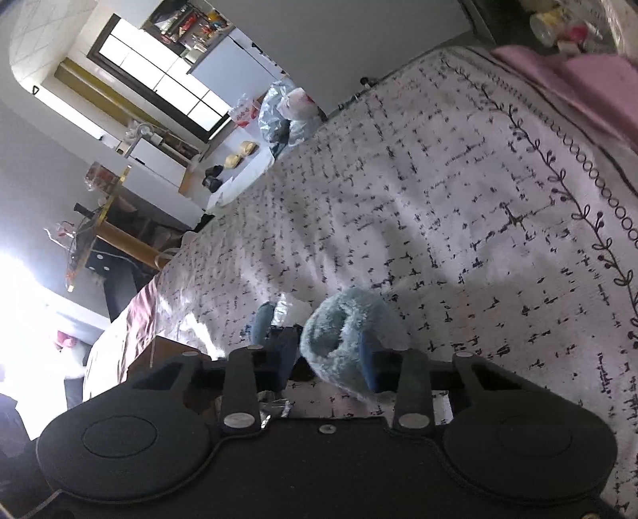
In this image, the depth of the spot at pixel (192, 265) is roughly 24 inches.
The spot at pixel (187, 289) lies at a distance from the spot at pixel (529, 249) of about 23 inches.
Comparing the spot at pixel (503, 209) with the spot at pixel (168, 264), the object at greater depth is the spot at pixel (168, 264).
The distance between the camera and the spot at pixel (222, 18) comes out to 71 inches.
